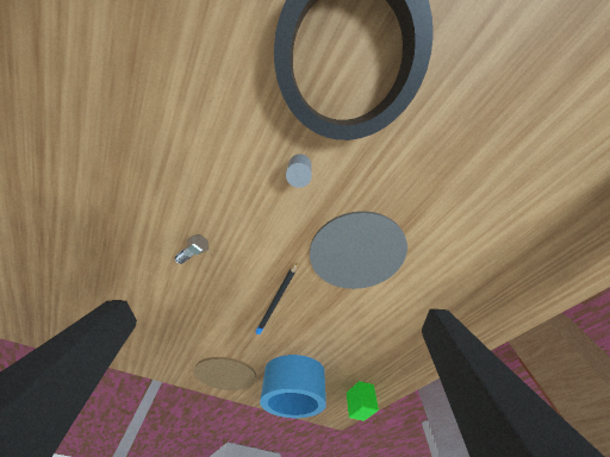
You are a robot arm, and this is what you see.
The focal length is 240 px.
far object the cap @ 299,170 vs the bolt @ 193,248 = the bolt
far object pixel 285,362 vs the coaster @ 358,250 = pixel 285,362
far object the block @ 361,401 vs the pencil @ 277,298 = the block
far object pixel 217,58 vs pixel 85,260 = pixel 85,260
far object pixel 120,6 vs pixel 103,390 = pixel 103,390
pixel 190,42 z distance from camera = 16.5 cm
